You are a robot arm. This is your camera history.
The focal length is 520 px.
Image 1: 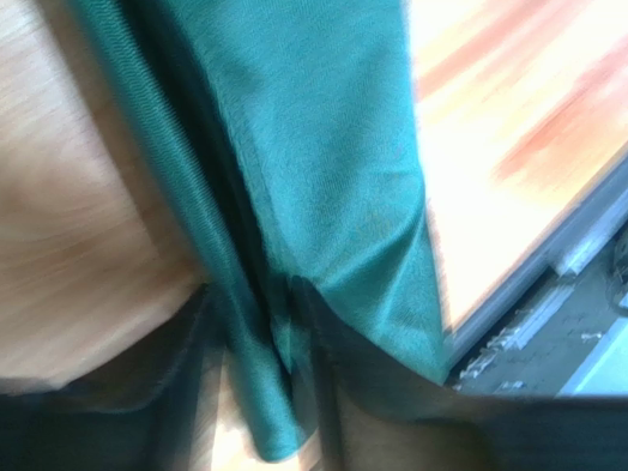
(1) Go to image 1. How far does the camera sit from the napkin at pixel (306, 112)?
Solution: 15.2cm.
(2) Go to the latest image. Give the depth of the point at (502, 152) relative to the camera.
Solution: 22.9cm.
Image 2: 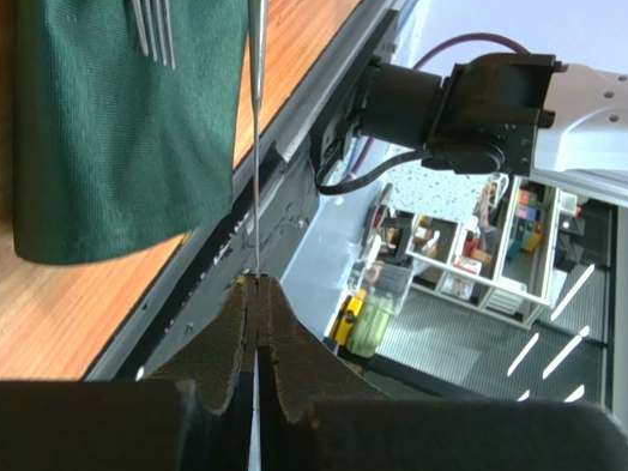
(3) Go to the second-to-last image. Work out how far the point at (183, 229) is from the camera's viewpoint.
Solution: 13.9cm.
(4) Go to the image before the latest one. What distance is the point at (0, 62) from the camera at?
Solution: 9.7cm.
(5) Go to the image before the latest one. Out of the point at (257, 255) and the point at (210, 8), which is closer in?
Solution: The point at (210, 8).
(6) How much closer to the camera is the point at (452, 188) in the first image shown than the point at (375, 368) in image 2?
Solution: 391.8cm.
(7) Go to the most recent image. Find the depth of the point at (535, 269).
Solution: 436.2cm.
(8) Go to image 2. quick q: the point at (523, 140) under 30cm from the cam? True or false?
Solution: False.
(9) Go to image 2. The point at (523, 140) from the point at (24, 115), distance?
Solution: 34.9cm.
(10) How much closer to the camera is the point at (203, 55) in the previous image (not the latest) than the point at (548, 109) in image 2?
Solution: 24.8cm.
